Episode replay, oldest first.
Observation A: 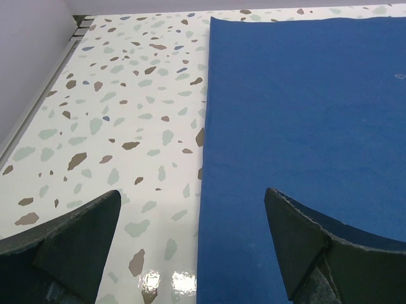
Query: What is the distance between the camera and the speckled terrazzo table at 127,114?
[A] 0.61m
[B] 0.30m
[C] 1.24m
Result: [B] 0.30m
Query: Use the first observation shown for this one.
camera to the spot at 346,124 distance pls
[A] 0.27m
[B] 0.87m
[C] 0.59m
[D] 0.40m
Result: [A] 0.27m
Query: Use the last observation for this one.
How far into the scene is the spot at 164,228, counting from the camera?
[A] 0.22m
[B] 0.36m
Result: [A] 0.22m
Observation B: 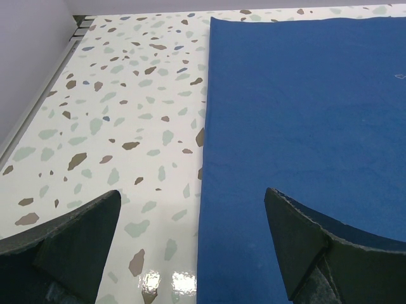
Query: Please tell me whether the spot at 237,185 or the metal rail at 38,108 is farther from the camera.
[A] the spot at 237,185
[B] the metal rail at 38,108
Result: [B] the metal rail at 38,108
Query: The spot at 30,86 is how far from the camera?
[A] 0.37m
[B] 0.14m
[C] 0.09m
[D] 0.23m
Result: [A] 0.37m
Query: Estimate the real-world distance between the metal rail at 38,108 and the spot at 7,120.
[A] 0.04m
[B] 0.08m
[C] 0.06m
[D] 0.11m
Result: [A] 0.04m
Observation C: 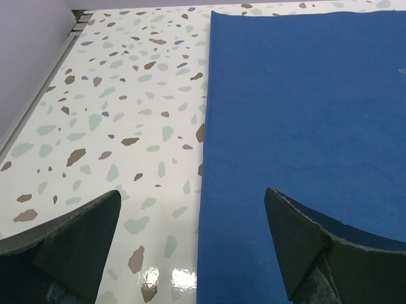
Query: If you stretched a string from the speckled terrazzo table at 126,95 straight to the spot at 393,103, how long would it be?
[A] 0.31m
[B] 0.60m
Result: [A] 0.31m
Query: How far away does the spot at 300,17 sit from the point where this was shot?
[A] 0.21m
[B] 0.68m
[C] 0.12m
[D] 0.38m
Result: [D] 0.38m
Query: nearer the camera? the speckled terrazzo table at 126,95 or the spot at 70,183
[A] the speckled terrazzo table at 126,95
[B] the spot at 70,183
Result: [B] the spot at 70,183
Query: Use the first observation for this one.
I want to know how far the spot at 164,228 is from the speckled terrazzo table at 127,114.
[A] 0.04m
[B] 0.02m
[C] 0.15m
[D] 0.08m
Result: [C] 0.15m
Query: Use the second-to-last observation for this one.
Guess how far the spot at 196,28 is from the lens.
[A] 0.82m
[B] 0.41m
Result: [B] 0.41m
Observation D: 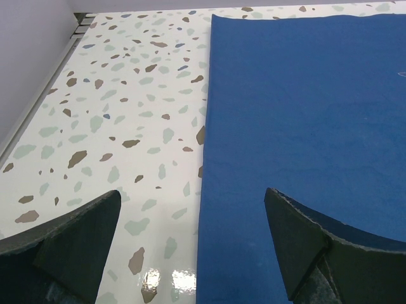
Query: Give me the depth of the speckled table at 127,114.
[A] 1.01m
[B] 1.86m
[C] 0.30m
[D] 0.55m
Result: [C] 0.30m
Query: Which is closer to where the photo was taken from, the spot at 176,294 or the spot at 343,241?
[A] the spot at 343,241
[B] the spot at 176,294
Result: [A] the spot at 343,241
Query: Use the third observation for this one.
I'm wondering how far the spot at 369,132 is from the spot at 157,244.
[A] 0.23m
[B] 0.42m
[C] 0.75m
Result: [A] 0.23m
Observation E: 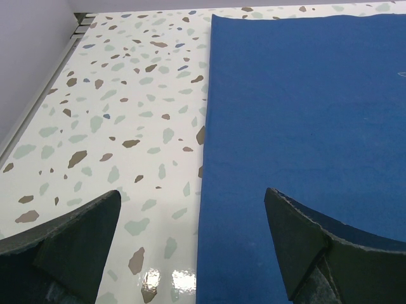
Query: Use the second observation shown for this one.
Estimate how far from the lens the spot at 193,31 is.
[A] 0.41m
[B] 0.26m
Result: [A] 0.41m
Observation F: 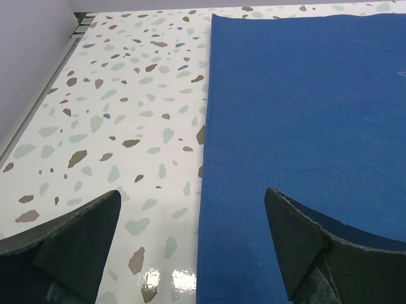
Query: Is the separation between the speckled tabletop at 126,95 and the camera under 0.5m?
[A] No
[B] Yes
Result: [B] Yes
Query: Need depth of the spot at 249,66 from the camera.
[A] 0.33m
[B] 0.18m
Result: [A] 0.33m
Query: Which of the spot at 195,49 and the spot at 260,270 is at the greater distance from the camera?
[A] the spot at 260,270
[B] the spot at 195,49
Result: [B] the spot at 195,49
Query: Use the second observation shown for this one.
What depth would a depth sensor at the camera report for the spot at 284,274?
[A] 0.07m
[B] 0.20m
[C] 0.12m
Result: [C] 0.12m
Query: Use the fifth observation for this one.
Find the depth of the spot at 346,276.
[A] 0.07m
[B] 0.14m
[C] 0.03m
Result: [A] 0.07m
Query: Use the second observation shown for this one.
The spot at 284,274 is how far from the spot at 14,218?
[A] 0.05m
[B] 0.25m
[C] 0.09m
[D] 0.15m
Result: [B] 0.25m
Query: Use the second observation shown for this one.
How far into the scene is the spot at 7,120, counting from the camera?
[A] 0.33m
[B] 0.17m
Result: [A] 0.33m
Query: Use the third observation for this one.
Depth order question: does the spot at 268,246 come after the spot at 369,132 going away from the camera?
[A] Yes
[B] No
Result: [B] No
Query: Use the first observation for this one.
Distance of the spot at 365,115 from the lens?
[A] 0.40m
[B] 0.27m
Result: [B] 0.27m
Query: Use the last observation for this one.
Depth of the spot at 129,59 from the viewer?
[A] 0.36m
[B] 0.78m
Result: [A] 0.36m
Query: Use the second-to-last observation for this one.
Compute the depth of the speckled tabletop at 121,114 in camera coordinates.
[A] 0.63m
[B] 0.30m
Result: [B] 0.30m
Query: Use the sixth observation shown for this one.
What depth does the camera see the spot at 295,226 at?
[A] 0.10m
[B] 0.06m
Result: [A] 0.10m
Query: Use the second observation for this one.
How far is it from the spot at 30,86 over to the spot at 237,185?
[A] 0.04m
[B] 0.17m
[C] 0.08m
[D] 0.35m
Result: [D] 0.35m
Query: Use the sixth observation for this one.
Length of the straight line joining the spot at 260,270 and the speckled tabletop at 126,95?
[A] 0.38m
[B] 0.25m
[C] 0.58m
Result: [B] 0.25m
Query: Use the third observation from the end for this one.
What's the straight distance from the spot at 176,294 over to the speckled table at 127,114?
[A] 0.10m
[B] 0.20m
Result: [B] 0.20m
